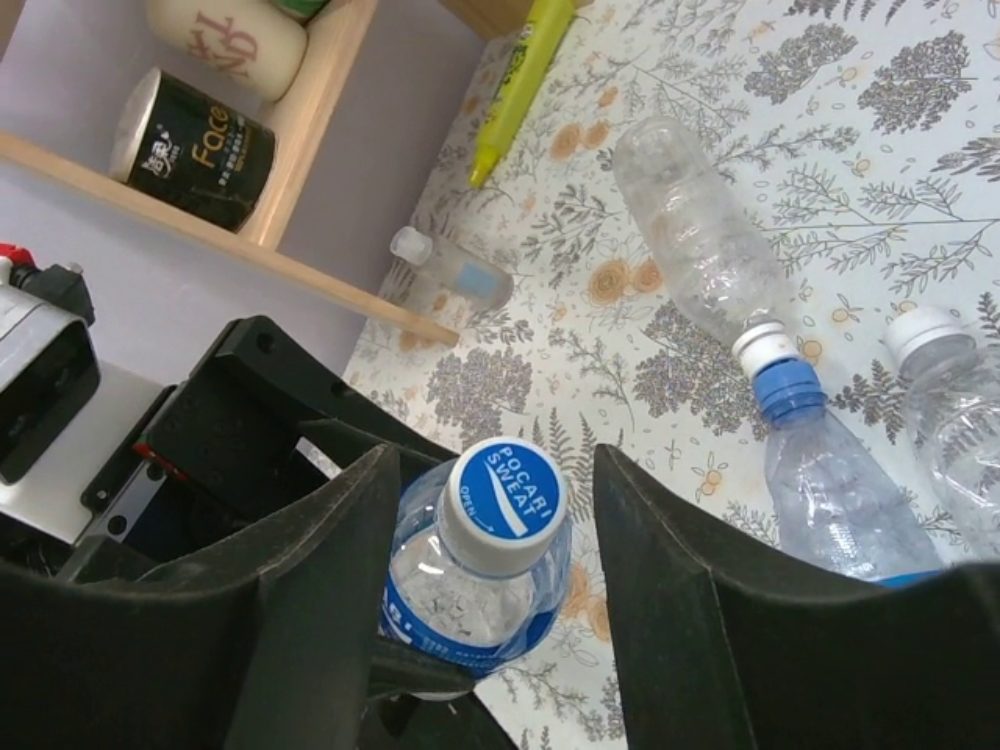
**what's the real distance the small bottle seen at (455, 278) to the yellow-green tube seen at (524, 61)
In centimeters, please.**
26.3 cm

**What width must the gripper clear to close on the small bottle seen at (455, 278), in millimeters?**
37 mm

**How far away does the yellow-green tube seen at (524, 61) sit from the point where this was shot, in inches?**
25.0 in

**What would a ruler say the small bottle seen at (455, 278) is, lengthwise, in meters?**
0.121 m

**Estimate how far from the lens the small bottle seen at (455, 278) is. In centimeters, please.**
55.0 cm

